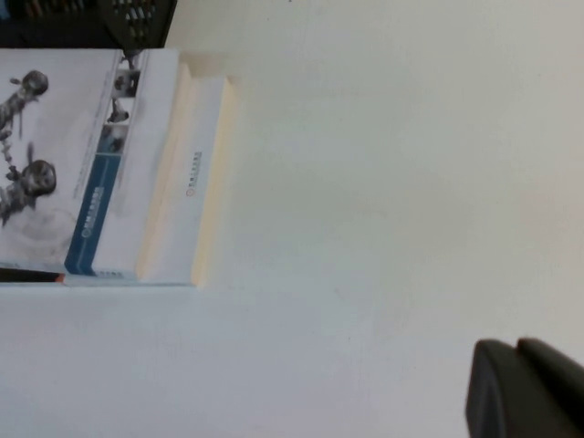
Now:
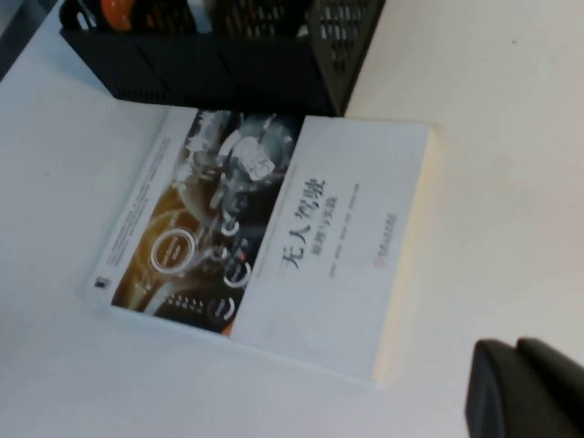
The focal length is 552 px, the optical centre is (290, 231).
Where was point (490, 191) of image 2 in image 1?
[276, 122]
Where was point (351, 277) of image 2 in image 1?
[169, 210]
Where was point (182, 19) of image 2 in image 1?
out of view
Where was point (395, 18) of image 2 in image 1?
out of view
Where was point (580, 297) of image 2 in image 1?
[348, 189]
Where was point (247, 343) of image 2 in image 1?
[83, 284]
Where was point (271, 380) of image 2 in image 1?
[108, 309]
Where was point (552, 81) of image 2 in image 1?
[317, 30]
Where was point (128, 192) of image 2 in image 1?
out of view
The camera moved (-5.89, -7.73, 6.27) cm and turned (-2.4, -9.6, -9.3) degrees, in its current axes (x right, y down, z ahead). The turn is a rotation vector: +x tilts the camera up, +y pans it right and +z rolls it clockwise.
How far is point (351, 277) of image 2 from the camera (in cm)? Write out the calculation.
Match in image 1: (169, 210)
Lens distortion: small
Without the rotation = (169, 210) rotated by (2.4, 9.6, 9.3) degrees = (269, 176)
Parallax in y = 176 − 277 = -101 px
Pixels from centre = 176 − 231 = -55 px
Depth = (focal length × move down − pixels from centre × move ahead) ÷ parallax = (552 × (-7.73) − (-55) × 6.27) ÷ (-101) = (-4266.96 − (-344.85)) ÷ (-101) = -3922.11 ÷ (-101) = 38.8 cm
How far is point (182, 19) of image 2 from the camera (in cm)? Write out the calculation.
Match in image 1: out of view, so can't triangulate
Depth by eye ≈ 49.9 cm
